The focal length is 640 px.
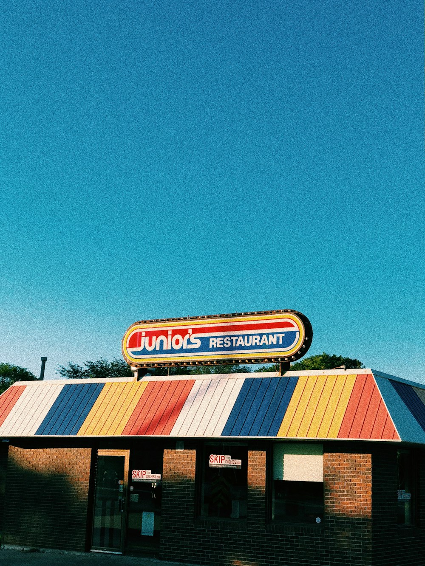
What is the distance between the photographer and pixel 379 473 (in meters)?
13.8

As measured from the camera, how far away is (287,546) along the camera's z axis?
13953 mm

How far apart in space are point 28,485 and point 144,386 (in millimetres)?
4397

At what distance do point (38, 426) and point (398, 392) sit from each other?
9.57 m

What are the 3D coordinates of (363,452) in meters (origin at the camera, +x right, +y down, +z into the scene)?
(3.24, 3.65, 13.71)

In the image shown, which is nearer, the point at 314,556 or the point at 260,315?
the point at 314,556

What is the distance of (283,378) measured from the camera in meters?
15.6

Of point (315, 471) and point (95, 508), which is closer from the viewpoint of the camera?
point (315, 471)

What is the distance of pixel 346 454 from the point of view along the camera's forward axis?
1389 cm

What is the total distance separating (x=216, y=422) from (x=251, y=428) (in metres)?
0.98

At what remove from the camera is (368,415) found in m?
13.6

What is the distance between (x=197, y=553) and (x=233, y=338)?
5267mm

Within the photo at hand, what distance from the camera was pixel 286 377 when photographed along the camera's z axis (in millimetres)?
15594

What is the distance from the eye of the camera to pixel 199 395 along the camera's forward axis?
1614cm

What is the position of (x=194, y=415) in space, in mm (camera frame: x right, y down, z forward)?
(-441, 3239, 15555)

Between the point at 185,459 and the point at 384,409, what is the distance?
5.15 m

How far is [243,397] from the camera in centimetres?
1552

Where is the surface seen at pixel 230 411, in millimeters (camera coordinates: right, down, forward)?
(433, 3077, 15266)

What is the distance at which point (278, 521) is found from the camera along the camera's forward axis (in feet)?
47.3

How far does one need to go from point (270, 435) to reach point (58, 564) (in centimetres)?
597

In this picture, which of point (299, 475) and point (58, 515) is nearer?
point (299, 475)
